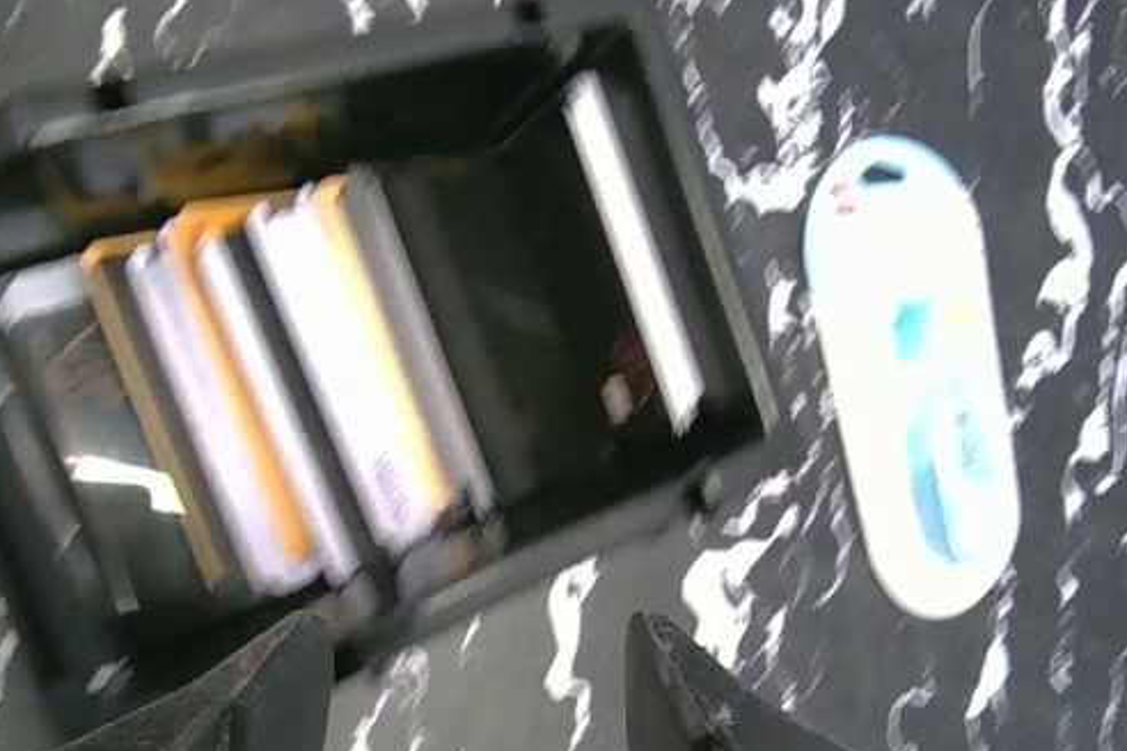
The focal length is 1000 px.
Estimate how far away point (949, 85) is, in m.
0.366
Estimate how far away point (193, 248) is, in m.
0.235
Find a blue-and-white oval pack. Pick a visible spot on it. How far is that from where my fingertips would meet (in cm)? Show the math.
Where the fingertips would meet: pixel (471, 634), depth ≈ 14.9 cm
Blue-and-white oval pack: pixel (896, 253), depth ≈ 35.1 cm
Ahead = object depth - fingertip depth = 35.1 - 14.9 = 20.2 cm
Right of the fingertips ≈ 14.0 cm
Down from the fingertips ≈ -11.1 cm
Distance = sqrt(ahead^2 + right^2 + down^2) = sqrt(20.2^2 + 14.0^2 + (-11.1)^2) = 27.0 cm
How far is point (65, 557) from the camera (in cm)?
20.0
